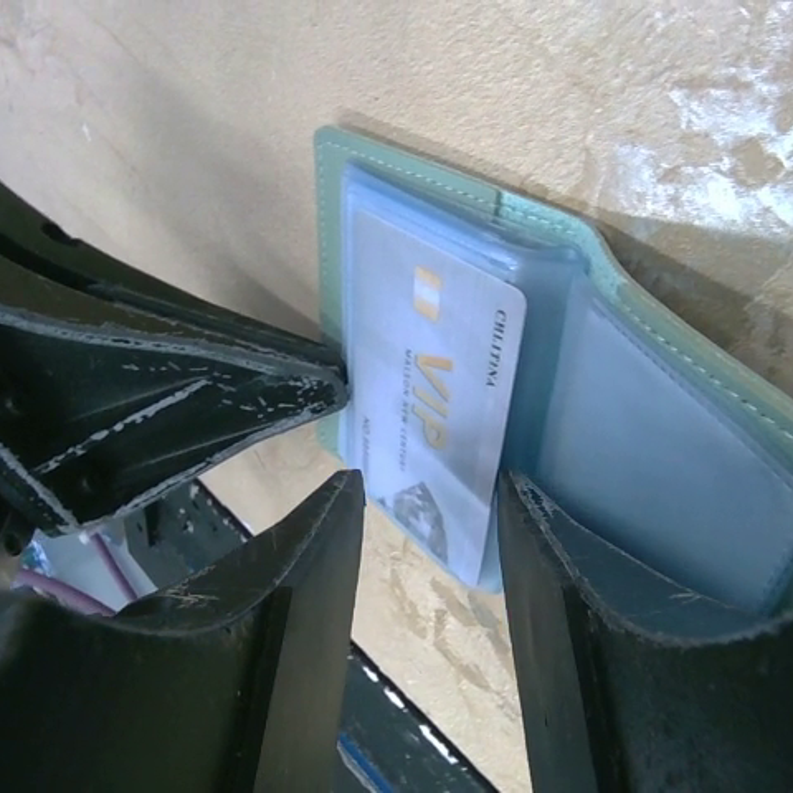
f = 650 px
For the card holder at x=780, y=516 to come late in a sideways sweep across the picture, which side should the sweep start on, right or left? Left
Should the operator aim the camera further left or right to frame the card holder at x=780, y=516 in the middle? Right
